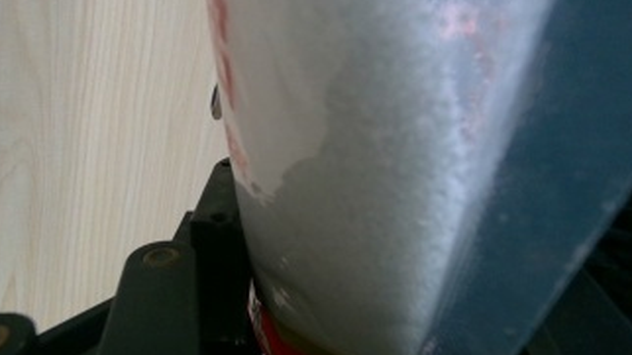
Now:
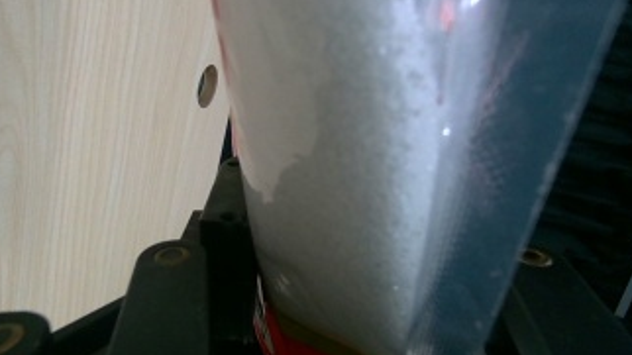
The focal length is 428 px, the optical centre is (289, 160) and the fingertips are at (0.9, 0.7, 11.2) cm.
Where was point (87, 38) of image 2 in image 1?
[102, 47]
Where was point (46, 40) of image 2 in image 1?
[61, 49]
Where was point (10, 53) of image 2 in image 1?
[25, 63]
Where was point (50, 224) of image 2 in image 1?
[66, 240]
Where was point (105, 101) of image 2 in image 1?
[120, 112]
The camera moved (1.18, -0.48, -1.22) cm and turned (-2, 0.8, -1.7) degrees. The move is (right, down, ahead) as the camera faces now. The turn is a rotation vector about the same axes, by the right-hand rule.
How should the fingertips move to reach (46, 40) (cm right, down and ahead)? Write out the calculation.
In image 1: (61, 49)
Lens distortion: small
Corrected for the turn = (61, 49) rotated by (2, -0.8, 1.7) degrees = (55, 25)
Disparity in y = 25 - 40 = -15 px
Pixels from centre = 25 - 160 = -135 px
Depth = (focal length * move down - pixels from centre * move ahead) / disparity = (428 * (-0.48) - (-135) * (-1.22)) / (-15) = (-205.44 - 164.7) / (-15) = -370.14 / (-15) = 24.7 cm
Right of the camera ≈ -14.2 cm
Down from the camera ≈ -7.0 cm
Offset = (right, down, depth) - fingertips = (-14.2, -7.0, 24.7) - (0.9, 0.7, 11.2) = (-15.1, -7.7, 13.5) cm
If I closed now, would that point be between the fingertips? no
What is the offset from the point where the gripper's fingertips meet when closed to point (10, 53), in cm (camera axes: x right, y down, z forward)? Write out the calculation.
In image 1: (25, 63)
Lens distortion: small
Corrected for the turn = (25, 63) rotated by (2, -0.8, 1.7) degrees = (18, 38)
Disparity in y = 38 - 53 = -15 px
Pixels from centre = 38 - 160 = -122 px
Depth = (focal length * move down - pixels from centre * move ahead) / disparity = (428 * (-0.48) - (-122) * (-1.22)) / (-15) = (-205.44 - 148.84) / (-15) = -354.28 / (-15) = 23.6 cm
Right of the camera = (x - centre x) * depth / focal length = (10 - 289) * 23.6 / 428 = -15.4 cm
Down from the camera = (y - centre y) * depth / focal length = (53 - 160) * 23.6 / 428 = -5.9 cm
Offset = (right, down, depth) - fingertips = (-15.4, -5.9, 23.6) - (0.9, 0.7, 11.2) = (-16.3, -6.6, 12.4) cm
If I closed now, would that point be between the fingertips? no
